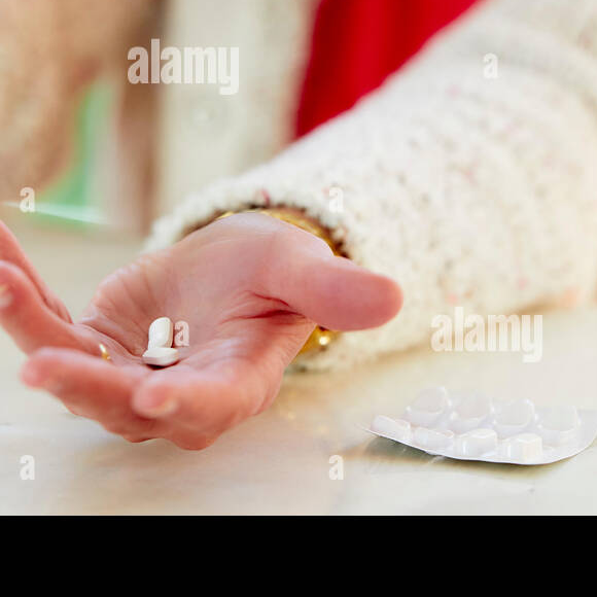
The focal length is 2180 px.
Work out how far the blister pack of pills at (x=490, y=428) is from the gold bracelet at (x=316, y=232). Reply in plain English.
Answer:
Straight-line distance, the blister pack of pills at (x=490, y=428) to the gold bracelet at (x=316, y=232): 0.105 m.
Please determine how far apart pixel (x=381, y=36) and pixel (x=432, y=425) are. Use a full sentence.
Answer:
The straight-line distance between pixel (x=381, y=36) and pixel (x=432, y=425) is 0.548 m.
Tell me the distance between the camera and the gold bracelet. Use a full sentence.
Answer:
From where the picture was taken, the gold bracelet is about 0.713 m away.
Please identify which of pixel (x=473, y=453) and pixel (x=381, y=36) is nearest the camera. Use a full sentence.
Answer:
Of pixel (x=473, y=453) and pixel (x=381, y=36), nearest the camera position is pixel (x=473, y=453).
is the blister pack of pills behind pixel (x=269, y=53) depth-wise
Write 1 for yes and 0 for no.
Answer:
0
Can you tell how far pixel (x=432, y=425) is from the camera? Use a full sentence.
Answer:
The depth of pixel (x=432, y=425) is 0.645 m.
